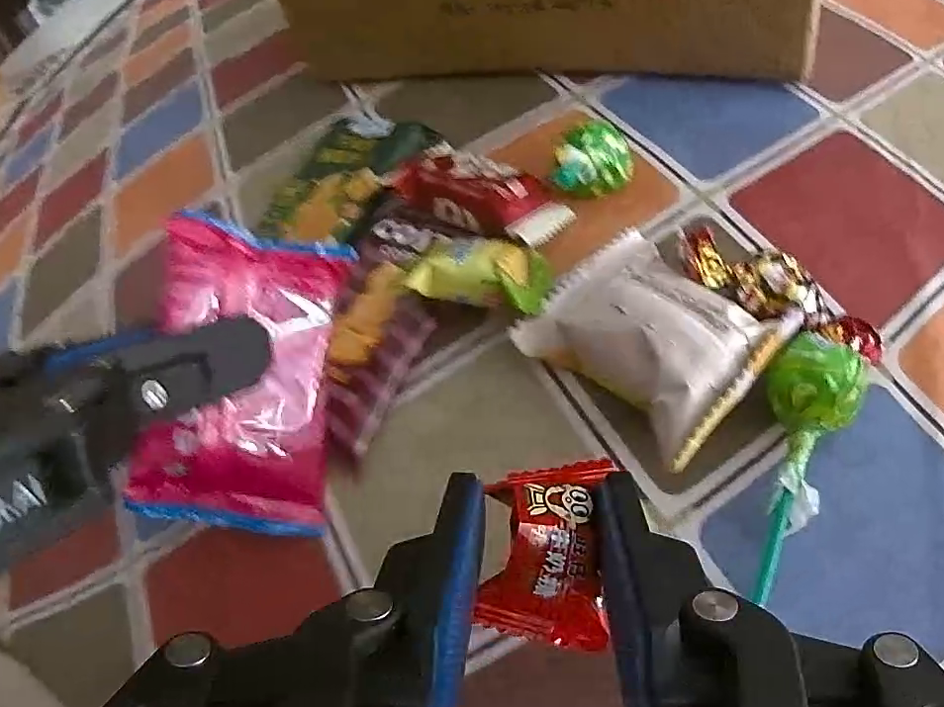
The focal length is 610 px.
(1) Would a 63 millimeters slot accommodate the green lollipop near (593,155) widthwise?
Solution: Yes.
(2) How far does the green lollipop near (593,155) lie from the point of view of this shot?
Solution: Approximately 187 millimeters.
